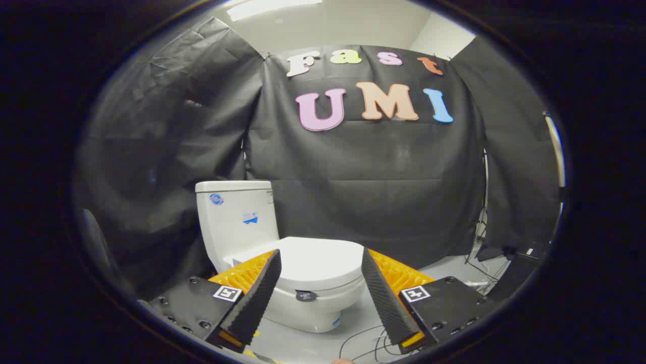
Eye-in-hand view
Tell me: the surface at (393, 118) or the surface at (256, 206), which is nearer the camera? Answer in a sentence. -> It looks like the surface at (256, 206) is nearer.
Looking at this photo, is the surface at (208, 220) or the surface at (371, 158) farther from where the picture was taken? Answer in a sentence. -> The surface at (371, 158), it's more distant.
Answer this for the image: the surface at (401, 226) closer to the camera than the surface at (206, 215)? -> No.
Checking: how far is the surface at (285, 229) from my camera right now, in inches? A rough figure will do. Tell me briefly. -> Looks like 36 inches.
